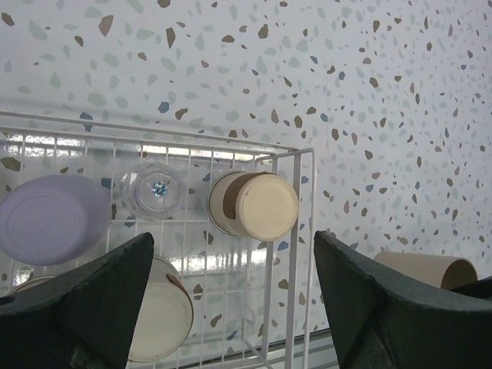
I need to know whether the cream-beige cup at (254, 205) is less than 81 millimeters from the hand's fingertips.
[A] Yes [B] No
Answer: B
